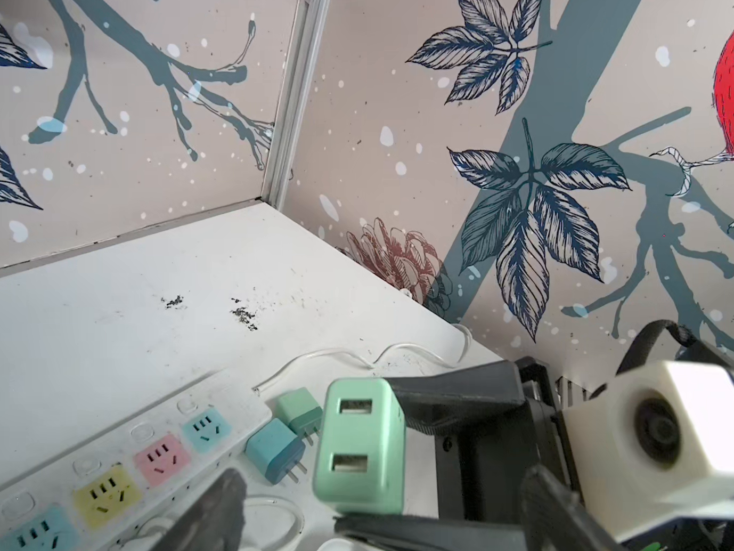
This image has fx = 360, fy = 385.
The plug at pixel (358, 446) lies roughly 0.031 m from the fingertips.
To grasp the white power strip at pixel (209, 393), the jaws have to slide left.
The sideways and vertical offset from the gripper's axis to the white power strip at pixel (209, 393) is 0.177 m left and 0.183 m down.
